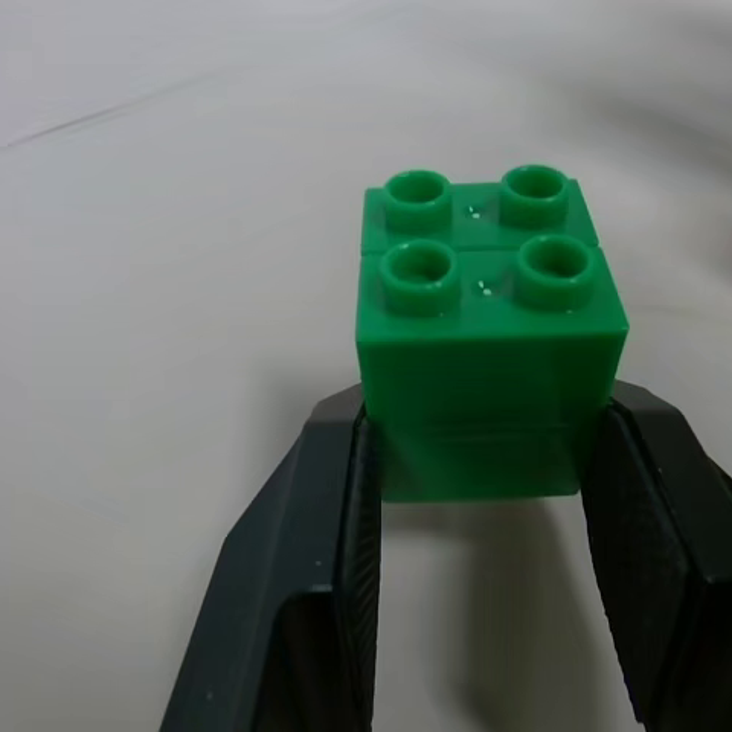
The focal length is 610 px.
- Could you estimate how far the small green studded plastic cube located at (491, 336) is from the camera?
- About 74 millimetres.
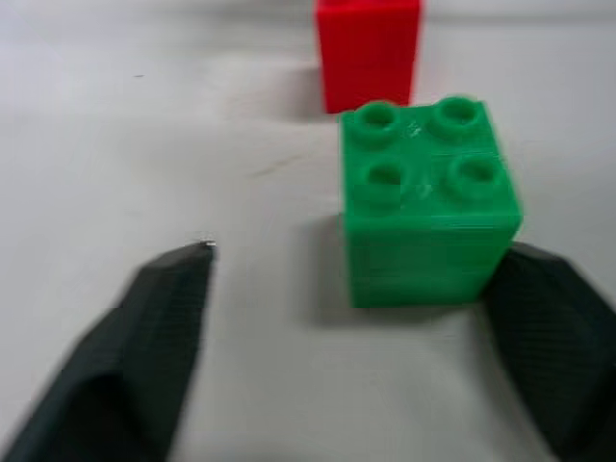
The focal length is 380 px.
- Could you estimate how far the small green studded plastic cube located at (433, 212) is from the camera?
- About 70 millimetres.
